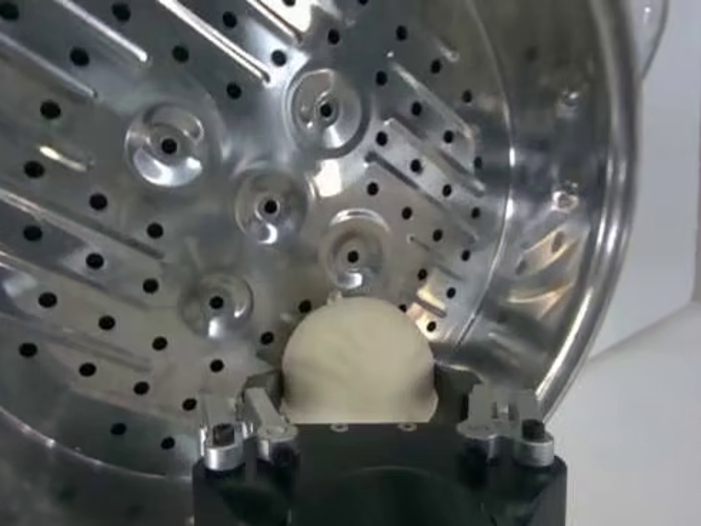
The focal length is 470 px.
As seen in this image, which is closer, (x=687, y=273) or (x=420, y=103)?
(x=420, y=103)

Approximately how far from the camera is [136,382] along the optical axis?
0.208 m

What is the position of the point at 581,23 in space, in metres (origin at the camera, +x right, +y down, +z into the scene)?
(0.094, -0.097, 0.193)

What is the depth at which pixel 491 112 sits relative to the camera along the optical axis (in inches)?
9.86

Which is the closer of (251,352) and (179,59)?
(179,59)

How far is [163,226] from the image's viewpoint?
19.9 centimetres

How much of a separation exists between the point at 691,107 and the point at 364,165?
0.513m

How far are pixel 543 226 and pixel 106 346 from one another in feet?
0.724

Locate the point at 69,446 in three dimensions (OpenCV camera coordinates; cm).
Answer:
(-12.3, 8.0, 20.0)

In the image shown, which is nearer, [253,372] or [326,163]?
[326,163]

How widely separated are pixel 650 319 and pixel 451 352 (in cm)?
45.5

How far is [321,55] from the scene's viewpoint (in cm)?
21.0

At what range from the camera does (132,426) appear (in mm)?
211

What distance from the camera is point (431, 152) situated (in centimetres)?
24.6

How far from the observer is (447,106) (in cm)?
24.4

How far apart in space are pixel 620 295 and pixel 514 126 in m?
0.409

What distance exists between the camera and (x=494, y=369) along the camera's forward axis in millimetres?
262
